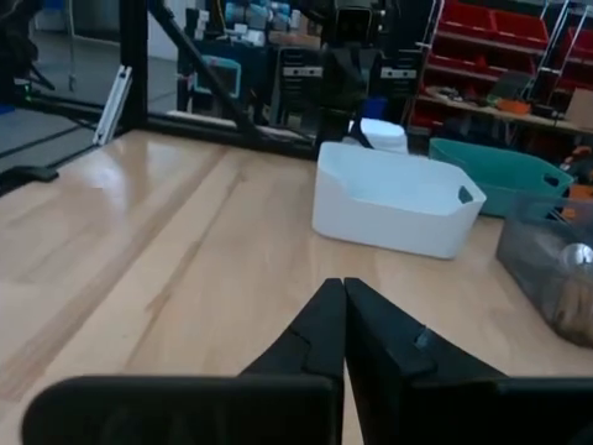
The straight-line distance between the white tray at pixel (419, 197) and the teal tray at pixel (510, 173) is 0.273 metres.
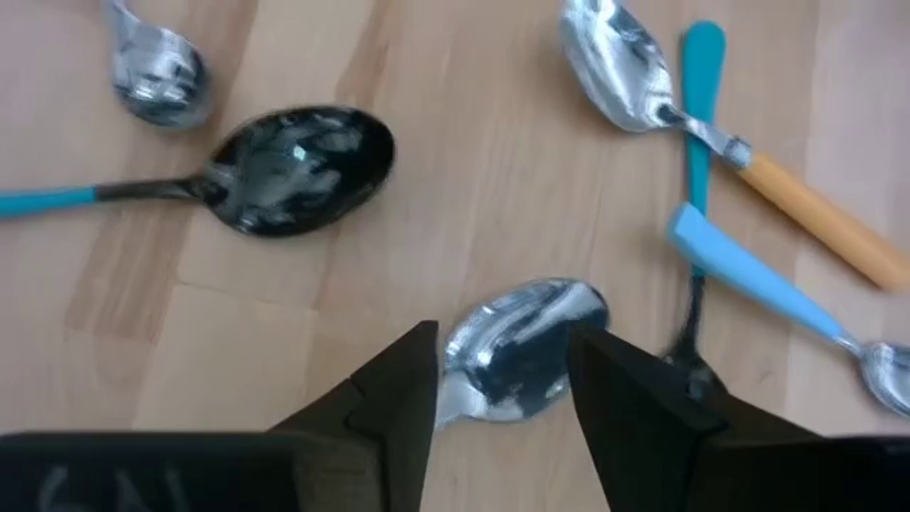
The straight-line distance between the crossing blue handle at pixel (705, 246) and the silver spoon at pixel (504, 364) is 0.085 metres.
